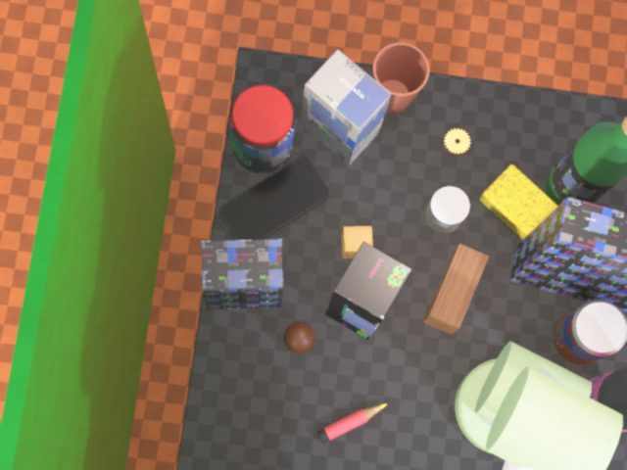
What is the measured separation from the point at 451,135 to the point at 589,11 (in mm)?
888

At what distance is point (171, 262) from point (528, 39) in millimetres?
862

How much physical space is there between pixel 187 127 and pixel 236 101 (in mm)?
802

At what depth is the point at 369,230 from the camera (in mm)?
1568

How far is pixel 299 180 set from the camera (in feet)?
5.316

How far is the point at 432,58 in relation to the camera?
234.4cm

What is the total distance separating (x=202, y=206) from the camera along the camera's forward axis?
2.254 metres

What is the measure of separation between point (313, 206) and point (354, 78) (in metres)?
0.212

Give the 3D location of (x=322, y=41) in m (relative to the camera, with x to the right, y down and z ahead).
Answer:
(0.019, -0.395, 2.341)

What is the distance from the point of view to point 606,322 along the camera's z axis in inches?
58.76

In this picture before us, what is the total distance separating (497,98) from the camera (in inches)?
65.73

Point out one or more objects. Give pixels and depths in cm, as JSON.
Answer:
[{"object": "phone", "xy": [275, 201], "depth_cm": 161.2}, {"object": "cylinder", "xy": [447, 210], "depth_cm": 157.1}]

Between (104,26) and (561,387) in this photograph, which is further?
(104,26)

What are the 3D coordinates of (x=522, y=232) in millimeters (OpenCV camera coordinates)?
(291, -3, 1595)

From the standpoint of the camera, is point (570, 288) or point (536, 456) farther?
point (570, 288)

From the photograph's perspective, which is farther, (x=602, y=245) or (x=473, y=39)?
(x=473, y=39)

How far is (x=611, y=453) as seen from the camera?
113.9 cm

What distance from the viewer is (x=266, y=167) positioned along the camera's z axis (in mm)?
1595
